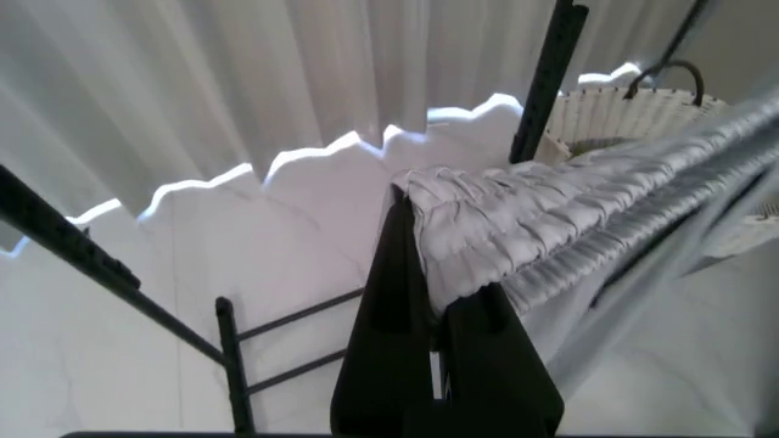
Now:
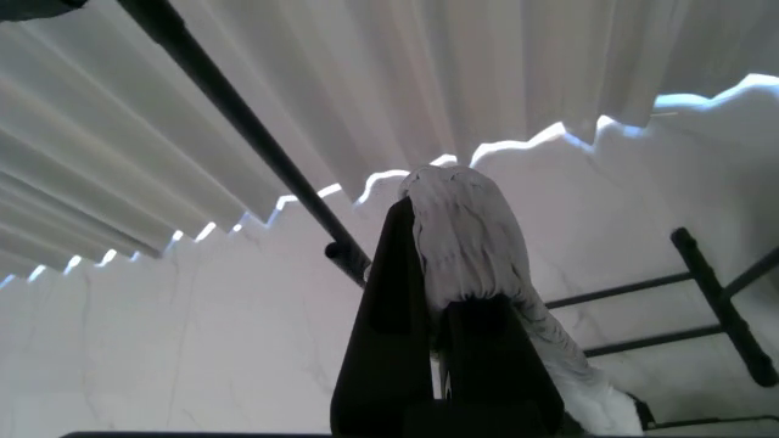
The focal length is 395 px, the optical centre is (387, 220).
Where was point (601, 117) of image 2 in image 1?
[389, 126]
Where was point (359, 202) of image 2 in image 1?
[144, 217]
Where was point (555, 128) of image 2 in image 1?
[350, 136]
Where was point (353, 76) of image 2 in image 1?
[111, 61]
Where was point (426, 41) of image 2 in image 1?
[188, 25]
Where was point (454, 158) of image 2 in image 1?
[251, 168]
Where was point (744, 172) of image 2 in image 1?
[498, 167]
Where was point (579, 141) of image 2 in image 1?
[373, 148]
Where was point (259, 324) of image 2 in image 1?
out of view
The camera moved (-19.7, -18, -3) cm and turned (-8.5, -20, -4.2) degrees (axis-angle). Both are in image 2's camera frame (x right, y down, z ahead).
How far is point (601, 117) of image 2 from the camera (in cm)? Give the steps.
Match in image 1: (389, 126)
Lens distortion: small
Corrected for the turn = (389, 126) rotated by (8.5, 20, 4.2) degrees = (547, 57)
Disparity in y = 57 − 117 = -60 px
Pixels from centre = 57 − 220 = -163 px
Depth = (focal length × move down − pixels from centre × move ahead) / disparity = (395 × (-18) − (-163) × (-3)) / (-60) = (-7110 − 489) / (-60) = -7599 / (-60) = 126.7 cm
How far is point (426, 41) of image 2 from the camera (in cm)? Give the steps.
Match in image 1: (188, 25)
Lens distortion: small
Corrected for the turn = (188, 25) rotated by (8.5, 20, 4.2) degrees = (347, -39)
Disparity in y = -39 − 41 = -80 px
Pixels from centre = -39 − 220 = -259 px
Depth = (focal length × move down − pixels from centre × move ahead) / disparity = (395 × (-18) − (-259) × (-3)) / (-80) = (-7110 − 777) / (-80) = -7887 / (-80) = 98.6 cm
